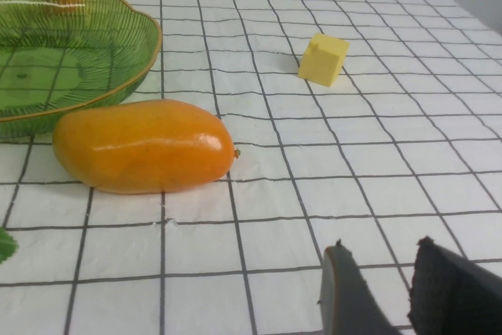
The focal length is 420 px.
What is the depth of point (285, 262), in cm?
25.3
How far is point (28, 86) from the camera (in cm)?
37.1
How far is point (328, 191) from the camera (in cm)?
30.1
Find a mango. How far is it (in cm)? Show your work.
Pixel: (144, 146)
Endpoints: (55, 155), (232, 140)
Span in the image = sqrt((232 - 55)^2 + (155 - 140)^2) = 178 px
Real span: about 11.4 cm
Depth = focal length * real span / span in the image = 420 * 11.4 / 178 = 26.9 cm
